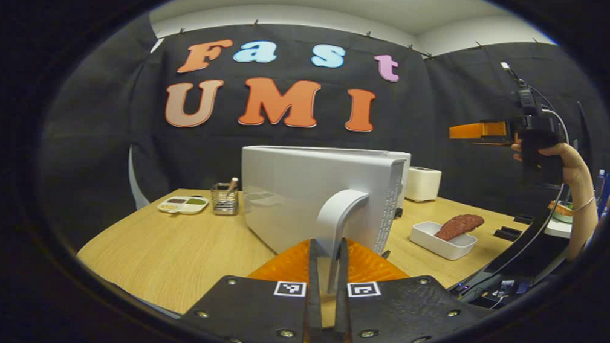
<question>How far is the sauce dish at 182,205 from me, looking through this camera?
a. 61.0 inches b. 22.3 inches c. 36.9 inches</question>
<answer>b</answer>
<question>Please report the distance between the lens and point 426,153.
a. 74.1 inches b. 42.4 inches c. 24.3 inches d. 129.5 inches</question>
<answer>b</answer>
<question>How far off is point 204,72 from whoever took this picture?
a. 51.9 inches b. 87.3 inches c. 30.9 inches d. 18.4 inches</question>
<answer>c</answer>
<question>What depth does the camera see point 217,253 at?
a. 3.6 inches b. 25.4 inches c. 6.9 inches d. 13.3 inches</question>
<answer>d</answer>
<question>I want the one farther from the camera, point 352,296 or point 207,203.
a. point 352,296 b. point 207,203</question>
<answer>b</answer>
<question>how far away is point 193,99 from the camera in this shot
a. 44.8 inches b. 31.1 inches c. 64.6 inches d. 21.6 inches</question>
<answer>b</answer>
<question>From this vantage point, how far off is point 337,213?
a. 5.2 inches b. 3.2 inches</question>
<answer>a</answer>
